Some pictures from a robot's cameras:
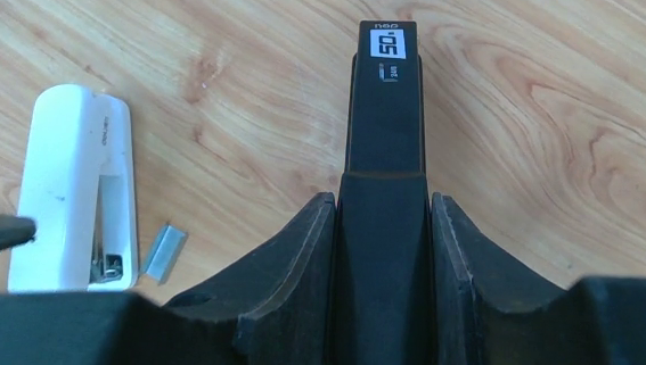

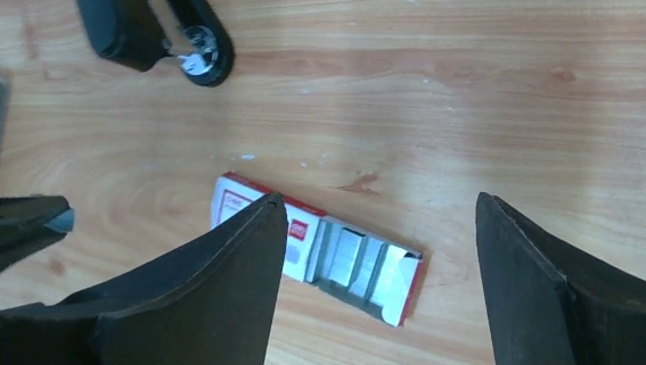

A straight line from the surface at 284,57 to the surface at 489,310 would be 0.19 m long.
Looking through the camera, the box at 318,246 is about 0.26 m away.
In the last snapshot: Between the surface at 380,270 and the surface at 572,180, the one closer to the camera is the surface at 572,180.
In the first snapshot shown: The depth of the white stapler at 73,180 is 0.23 m.
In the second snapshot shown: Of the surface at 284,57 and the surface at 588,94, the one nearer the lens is the surface at 588,94.
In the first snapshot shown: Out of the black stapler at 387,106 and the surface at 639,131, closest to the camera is the black stapler at 387,106.
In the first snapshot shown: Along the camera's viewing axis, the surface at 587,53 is 0.22 m out.
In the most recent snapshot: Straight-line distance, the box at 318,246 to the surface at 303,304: 0.04 m.
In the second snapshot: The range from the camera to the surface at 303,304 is 0.28 m.
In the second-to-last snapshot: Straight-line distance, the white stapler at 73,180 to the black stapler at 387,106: 0.15 m.
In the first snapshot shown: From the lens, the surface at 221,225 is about 0.27 m away.
